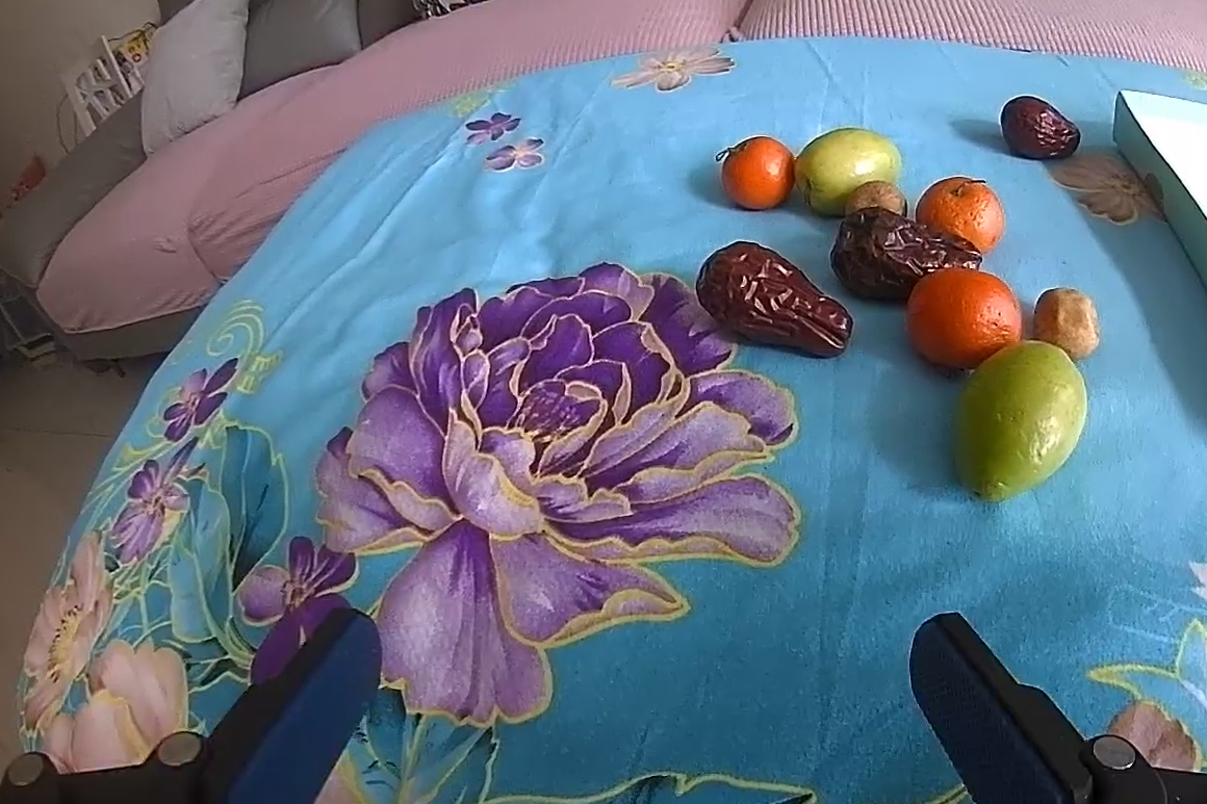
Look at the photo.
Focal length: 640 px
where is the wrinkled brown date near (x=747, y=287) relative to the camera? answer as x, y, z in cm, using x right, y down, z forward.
(3.5, -4.5, 20.3)
